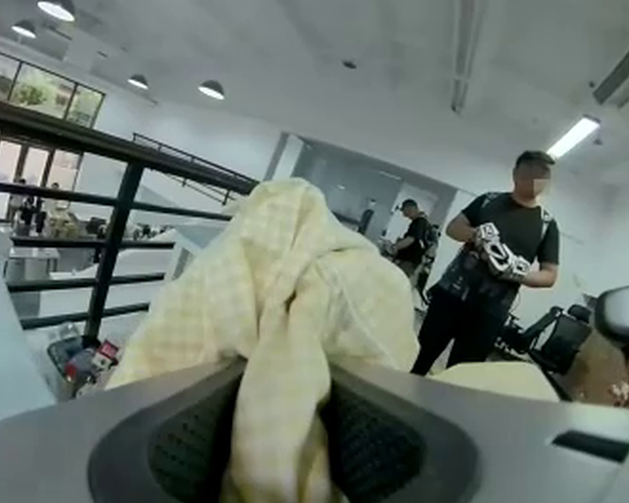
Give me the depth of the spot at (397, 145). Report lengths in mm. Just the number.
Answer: 4887
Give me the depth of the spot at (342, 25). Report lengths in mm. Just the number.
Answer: 3483
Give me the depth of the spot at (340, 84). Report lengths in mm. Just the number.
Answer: 4951
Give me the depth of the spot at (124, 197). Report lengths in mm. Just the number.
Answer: 923
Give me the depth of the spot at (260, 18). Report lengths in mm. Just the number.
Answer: 3764
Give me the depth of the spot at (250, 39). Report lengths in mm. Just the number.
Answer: 4521
